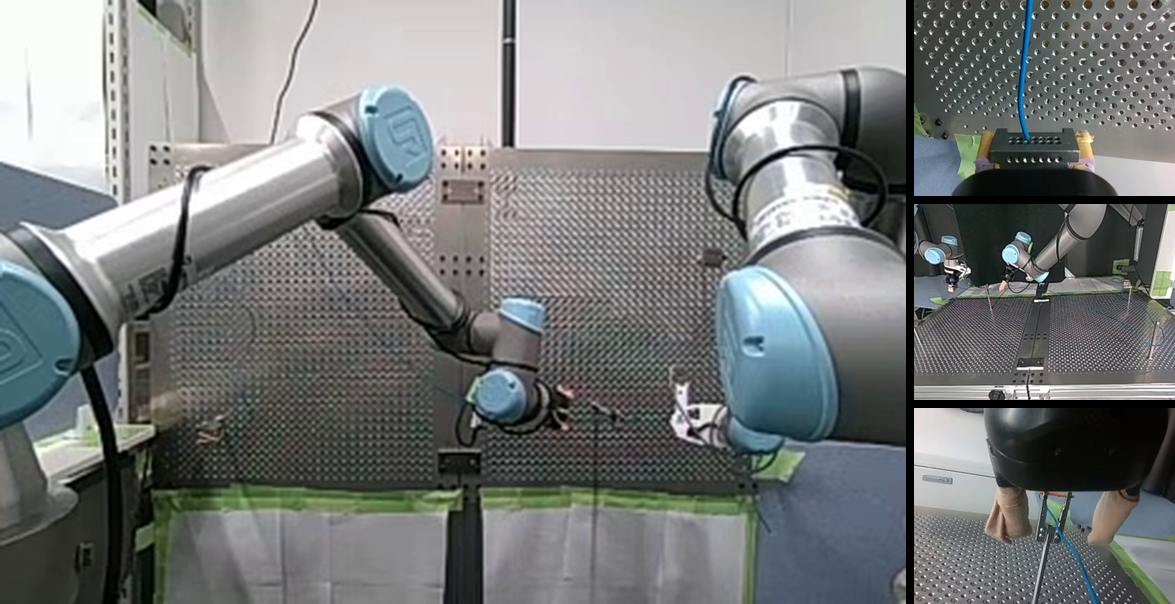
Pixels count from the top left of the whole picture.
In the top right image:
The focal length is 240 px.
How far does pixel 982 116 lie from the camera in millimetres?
349

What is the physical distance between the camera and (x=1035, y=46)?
0.27 m

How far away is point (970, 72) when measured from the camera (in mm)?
302

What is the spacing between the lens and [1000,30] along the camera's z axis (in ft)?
0.86

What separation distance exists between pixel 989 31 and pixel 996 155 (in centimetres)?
19.3

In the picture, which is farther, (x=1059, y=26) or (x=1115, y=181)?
(x=1115, y=181)

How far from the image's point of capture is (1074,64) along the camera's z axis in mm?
276

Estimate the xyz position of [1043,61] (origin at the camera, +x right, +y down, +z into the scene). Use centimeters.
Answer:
(-0.1, -4.1, 27.9)

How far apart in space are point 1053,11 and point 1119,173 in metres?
0.28

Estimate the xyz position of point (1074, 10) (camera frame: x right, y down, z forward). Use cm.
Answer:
(2.9, -8.4, 23.9)

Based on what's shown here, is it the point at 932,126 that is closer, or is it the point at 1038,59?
the point at 1038,59

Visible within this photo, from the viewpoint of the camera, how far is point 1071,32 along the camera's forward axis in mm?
253

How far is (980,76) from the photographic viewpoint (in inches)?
11.98

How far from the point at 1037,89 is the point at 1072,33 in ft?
0.28

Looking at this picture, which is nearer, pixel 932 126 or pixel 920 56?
pixel 920 56

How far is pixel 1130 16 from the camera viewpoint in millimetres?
236

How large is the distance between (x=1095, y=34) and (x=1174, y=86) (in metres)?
0.11
